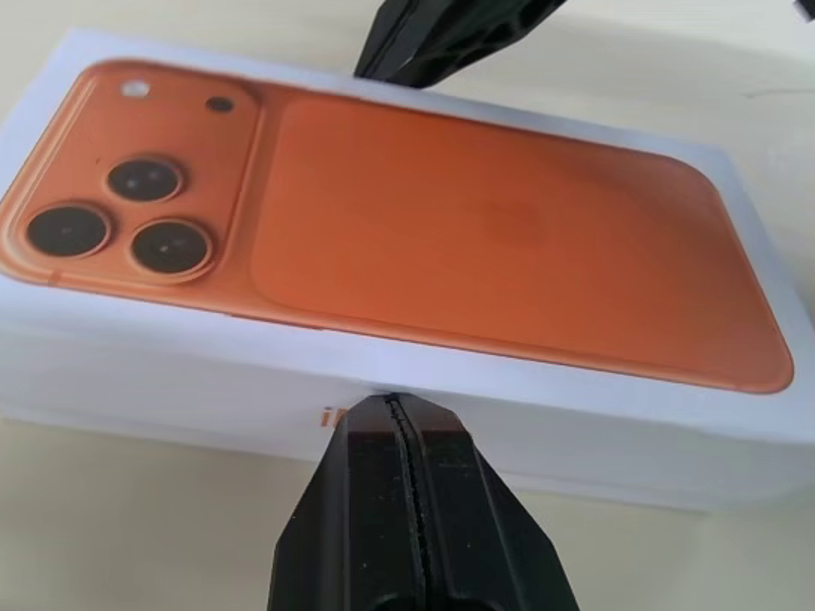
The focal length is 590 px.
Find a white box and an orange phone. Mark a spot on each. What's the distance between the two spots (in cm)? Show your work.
White box: pixel (63, 358), depth ≈ 9.7 cm
Orange phone: pixel (188, 187), depth ≈ 10.6 cm
Gap in the image plane ≈ 3.6 cm
Depth gap = 10.6 - 9.7 = 0.9 cm
Total distance = √(gap in the image plane² + depth gap²) = √(3.6² + 0.9²) = 3.7 cm
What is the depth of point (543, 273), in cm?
10.5
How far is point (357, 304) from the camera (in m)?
0.096
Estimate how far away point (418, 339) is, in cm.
9.4
